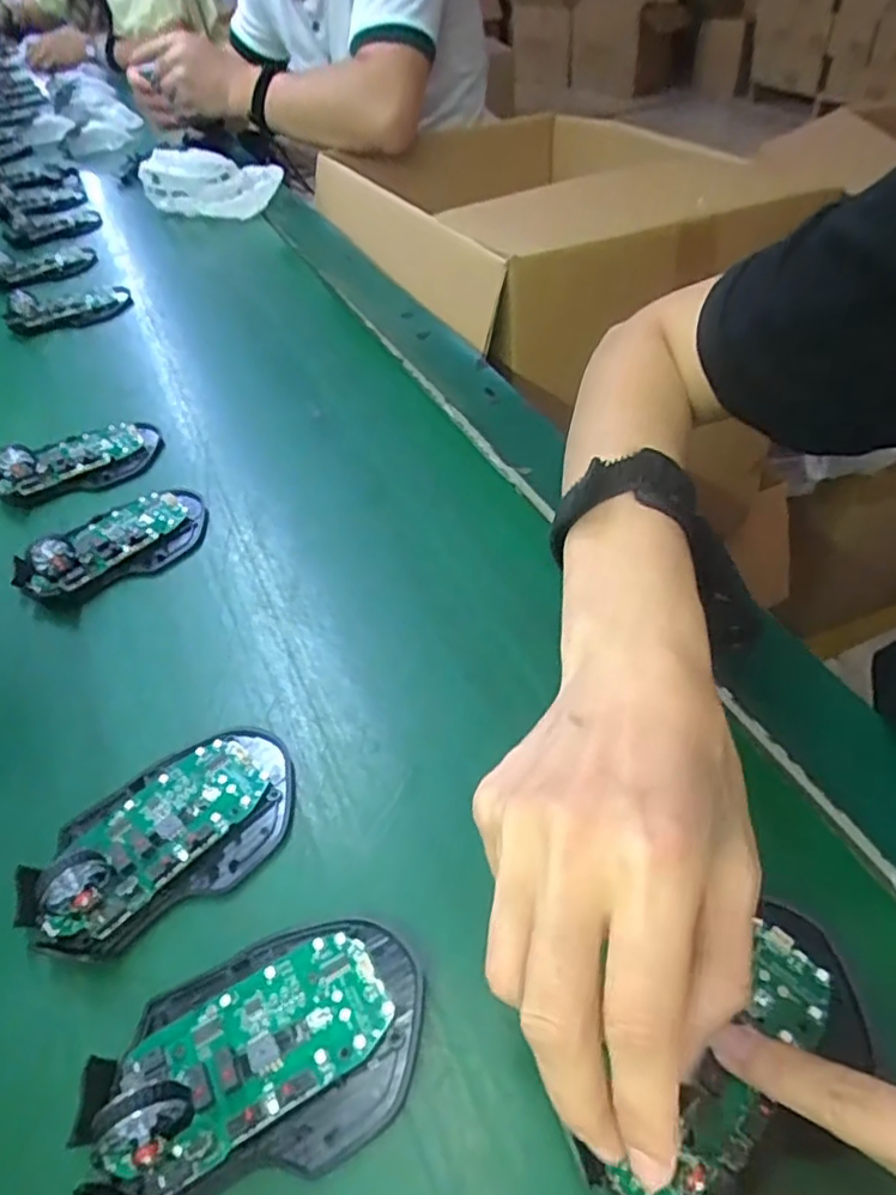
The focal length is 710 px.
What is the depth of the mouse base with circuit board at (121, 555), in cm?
44.6
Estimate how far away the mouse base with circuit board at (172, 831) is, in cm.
30.7
